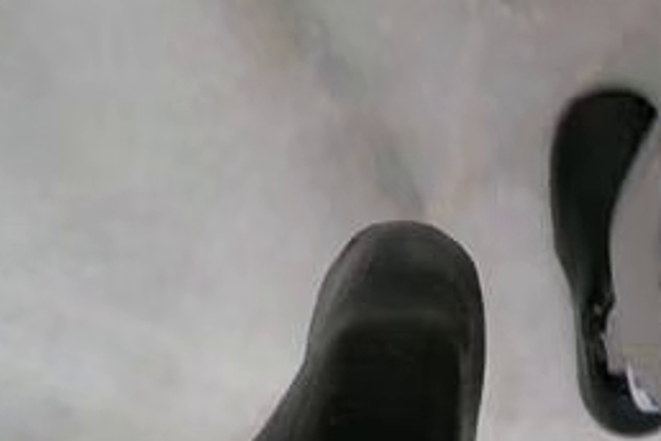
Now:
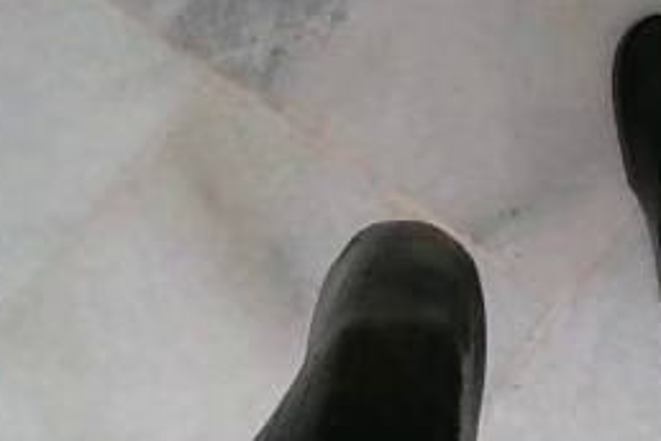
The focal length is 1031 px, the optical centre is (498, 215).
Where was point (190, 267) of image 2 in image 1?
out of view
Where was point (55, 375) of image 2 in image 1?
[19, 92]
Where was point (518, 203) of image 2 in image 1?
out of view
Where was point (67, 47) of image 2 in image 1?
out of view
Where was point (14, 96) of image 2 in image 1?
out of view
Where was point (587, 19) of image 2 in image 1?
out of view
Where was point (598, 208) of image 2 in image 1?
out of view
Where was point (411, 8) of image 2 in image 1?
out of view
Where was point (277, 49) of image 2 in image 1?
out of view
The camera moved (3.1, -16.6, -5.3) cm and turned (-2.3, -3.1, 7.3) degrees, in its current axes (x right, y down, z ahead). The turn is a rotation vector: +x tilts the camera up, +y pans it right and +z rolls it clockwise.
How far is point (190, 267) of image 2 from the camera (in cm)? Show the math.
In image 1: out of view, so can't triangulate
Depth by eye ≈ 65.0 cm
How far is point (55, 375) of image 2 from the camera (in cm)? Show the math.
In image 1: (19, 92)
Lens distortion: small
With the camera's turn undone = (19, 92) rotated by (2.3, 3.1, -7.3) degrees = (69, 111)
Parallax in y = 111 - 375 = -264 px
Pixels from centre = 111 - 215 = -104 px
Depth = (focal length × move down - pixels from centre × move ahead) / parallax = (1031 × (-16.6) - (-104) × (-5.3)) / (-264) = (-17114.6 - 551.2) / (-264) = -17665.8 / (-264) = 66.9 cm
